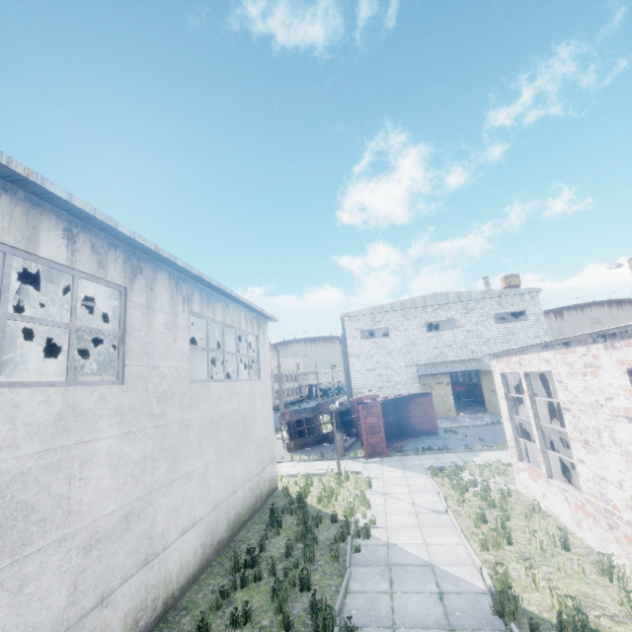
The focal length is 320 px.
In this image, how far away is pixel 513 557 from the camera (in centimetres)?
747

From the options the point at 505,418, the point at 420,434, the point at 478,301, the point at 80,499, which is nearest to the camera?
the point at 80,499

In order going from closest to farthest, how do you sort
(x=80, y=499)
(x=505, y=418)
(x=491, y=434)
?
(x=80, y=499), (x=505, y=418), (x=491, y=434)

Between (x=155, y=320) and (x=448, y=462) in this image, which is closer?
(x=155, y=320)

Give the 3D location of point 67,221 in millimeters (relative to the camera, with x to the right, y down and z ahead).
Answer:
(-4492, -1706, 5715)

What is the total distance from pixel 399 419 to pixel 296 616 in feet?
61.4

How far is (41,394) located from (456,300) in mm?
31906

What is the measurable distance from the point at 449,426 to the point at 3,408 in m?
28.2

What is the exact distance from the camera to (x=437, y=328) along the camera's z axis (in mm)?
48531

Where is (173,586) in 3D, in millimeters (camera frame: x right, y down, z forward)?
(-3217, 6090, 7125)

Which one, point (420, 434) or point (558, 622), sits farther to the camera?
point (420, 434)

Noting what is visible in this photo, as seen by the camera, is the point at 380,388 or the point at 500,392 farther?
the point at 380,388

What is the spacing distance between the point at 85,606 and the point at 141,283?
593cm

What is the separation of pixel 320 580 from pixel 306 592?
0.52 metres

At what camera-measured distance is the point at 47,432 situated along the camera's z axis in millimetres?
4898

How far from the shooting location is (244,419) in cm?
1197

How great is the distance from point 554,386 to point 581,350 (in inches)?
237

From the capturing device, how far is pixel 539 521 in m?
9.10

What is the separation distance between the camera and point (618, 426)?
6328mm

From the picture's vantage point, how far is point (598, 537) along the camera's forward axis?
24.3 feet

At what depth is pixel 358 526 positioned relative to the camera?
9.90 meters

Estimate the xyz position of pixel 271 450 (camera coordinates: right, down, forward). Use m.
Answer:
(-2.03, 6.10, 14.30)

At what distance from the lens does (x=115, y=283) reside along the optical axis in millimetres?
6664
